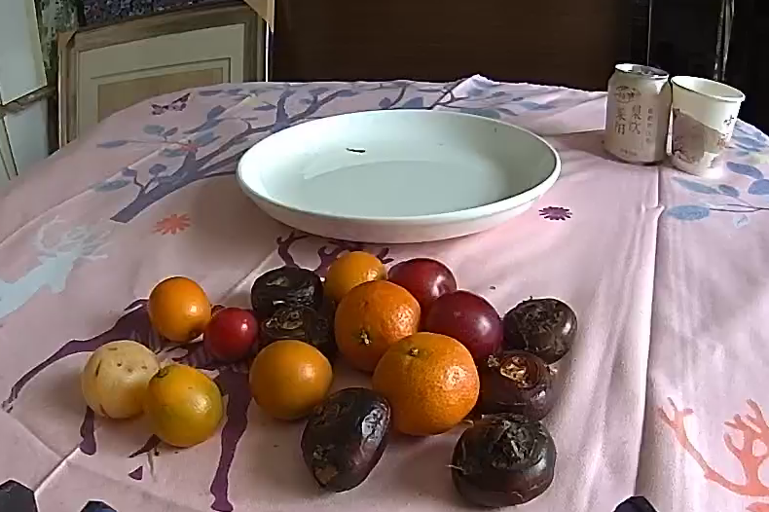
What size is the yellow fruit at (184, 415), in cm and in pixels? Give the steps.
Actual span: about 3.7 cm
Edge pixels: (184, 364), (184, 446)
Apparent span = 446 - 364 = 82 px
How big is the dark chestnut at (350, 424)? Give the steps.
Actual span: about 4.4 cm
Edge pixels: (320, 486), (368, 389)
Apparent span = sqrt((368 - 320)^2 + (486 - 389)^2) = 108 px
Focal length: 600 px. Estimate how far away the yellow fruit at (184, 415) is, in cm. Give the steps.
Distance = focal length * actual span / apparent span = 600 * 3.7 / 82 = 27.1 cm
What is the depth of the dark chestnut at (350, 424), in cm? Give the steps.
Distance = focal length * actual span / apparent span = 600 * 4.4 / 108 = 24.4 cm
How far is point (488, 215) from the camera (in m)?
0.37
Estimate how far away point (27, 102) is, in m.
1.39
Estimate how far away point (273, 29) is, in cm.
129.0
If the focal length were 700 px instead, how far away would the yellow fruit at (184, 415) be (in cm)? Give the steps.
Distance = focal length * actual span / apparent span = 700 * 3.7 / 82 = 31.6 cm
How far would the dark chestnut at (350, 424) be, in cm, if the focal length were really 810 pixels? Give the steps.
Distance = focal length * actual span / apparent span = 810 * 4.4 / 108 = 33.0 cm
